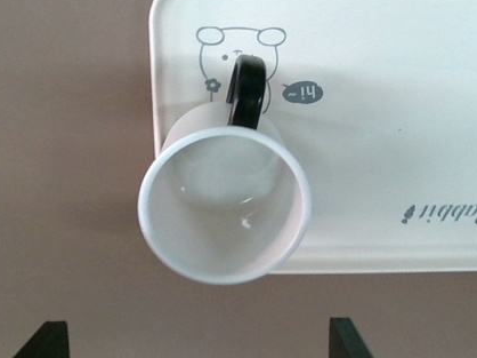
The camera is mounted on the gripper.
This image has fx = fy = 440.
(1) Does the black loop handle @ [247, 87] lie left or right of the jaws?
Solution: right
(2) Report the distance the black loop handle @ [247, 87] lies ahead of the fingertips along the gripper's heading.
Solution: 7.6 cm
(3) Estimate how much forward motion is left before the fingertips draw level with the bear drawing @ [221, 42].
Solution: 13.9 cm
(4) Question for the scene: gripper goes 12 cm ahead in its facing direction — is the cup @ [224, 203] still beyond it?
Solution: yep
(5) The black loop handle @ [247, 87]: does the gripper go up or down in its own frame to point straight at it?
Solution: up
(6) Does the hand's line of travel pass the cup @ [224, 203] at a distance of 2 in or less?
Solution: yep
